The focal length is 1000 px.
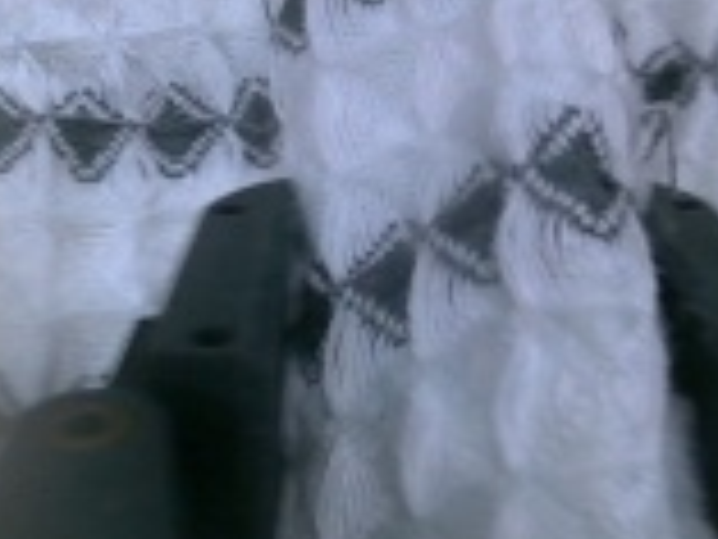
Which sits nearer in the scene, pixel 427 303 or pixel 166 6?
pixel 427 303

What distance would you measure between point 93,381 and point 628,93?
0.06 meters

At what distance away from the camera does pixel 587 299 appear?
0.266ft

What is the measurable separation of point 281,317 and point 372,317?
11mm

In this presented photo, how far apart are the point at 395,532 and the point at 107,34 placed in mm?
69

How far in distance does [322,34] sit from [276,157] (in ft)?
0.05

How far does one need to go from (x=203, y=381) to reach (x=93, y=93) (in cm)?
5.1

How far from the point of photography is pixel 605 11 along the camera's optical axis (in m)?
0.10

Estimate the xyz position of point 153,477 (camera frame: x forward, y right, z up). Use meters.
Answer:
(0.065, -0.013, -0.013)

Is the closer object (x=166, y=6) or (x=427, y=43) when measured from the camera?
(x=427, y=43)

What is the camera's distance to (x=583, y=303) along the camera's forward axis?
0.265 feet

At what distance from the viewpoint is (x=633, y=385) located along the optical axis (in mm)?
78

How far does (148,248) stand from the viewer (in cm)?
10.1

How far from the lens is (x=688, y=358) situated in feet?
0.26

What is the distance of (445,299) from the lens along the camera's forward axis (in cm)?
8.7

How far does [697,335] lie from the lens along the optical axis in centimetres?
7.7

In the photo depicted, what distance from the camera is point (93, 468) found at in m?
0.07

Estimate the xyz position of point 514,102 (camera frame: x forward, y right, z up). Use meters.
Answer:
(0.089, 0.014, 0.015)

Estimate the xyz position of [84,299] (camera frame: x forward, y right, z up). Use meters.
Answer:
(0.098, -0.027, -0.003)
